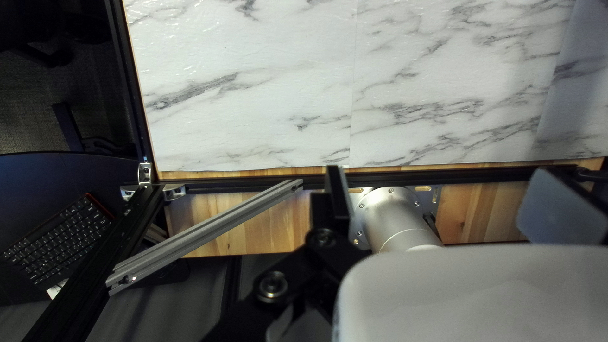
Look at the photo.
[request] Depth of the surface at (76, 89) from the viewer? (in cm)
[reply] 132.2 cm
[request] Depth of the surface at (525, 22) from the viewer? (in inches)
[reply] 18.7 in
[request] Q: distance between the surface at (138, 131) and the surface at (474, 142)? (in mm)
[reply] 533 mm
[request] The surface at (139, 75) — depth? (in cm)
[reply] 46.8 cm
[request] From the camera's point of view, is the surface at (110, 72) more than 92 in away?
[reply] no
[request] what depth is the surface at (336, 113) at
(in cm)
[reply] 51.3 cm
